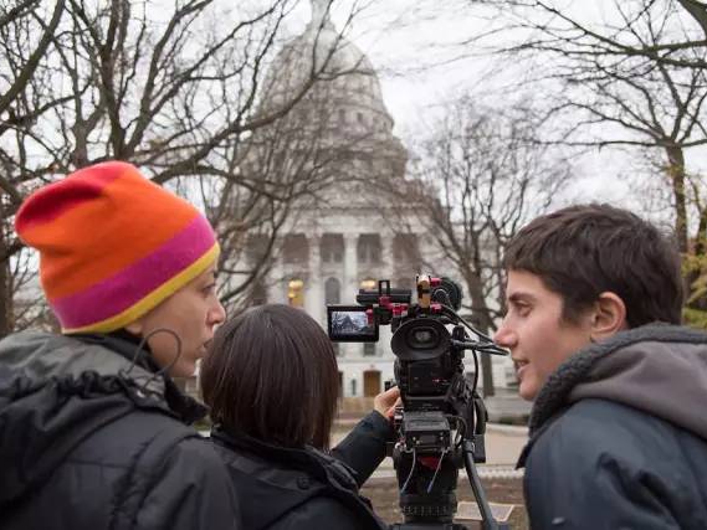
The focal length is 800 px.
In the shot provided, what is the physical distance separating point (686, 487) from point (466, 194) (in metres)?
25.6

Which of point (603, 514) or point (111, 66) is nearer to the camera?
point (603, 514)

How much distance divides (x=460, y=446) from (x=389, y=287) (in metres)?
0.64

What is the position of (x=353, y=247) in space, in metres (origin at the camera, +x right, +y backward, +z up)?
(0.00, -56.03, 1.22)

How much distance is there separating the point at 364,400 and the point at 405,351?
4610cm

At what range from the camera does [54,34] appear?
6.79m

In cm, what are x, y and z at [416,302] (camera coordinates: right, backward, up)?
(22, -281, -13)

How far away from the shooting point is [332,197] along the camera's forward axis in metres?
24.0

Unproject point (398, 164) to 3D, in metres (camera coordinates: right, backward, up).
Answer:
(1.19, -21.14, 2.67)

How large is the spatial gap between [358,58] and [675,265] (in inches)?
462

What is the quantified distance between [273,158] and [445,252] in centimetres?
1196

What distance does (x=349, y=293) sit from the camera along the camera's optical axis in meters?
55.5

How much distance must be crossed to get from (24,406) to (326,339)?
103 centimetres

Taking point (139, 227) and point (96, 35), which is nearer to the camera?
point (139, 227)

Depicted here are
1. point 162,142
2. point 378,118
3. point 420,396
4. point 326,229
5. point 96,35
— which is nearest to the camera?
point 420,396

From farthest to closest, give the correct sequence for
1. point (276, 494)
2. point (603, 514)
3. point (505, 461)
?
point (505, 461) → point (276, 494) → point (603, 514)

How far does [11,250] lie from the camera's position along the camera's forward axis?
1014cm

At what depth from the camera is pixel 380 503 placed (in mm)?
9539

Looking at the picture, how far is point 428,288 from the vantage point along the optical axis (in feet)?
9.02

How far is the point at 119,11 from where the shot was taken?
29.1 ft

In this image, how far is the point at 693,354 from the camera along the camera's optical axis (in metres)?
1.53

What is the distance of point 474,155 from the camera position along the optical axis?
26.3 metres

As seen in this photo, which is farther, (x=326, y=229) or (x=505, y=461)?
(x=326, y=229)
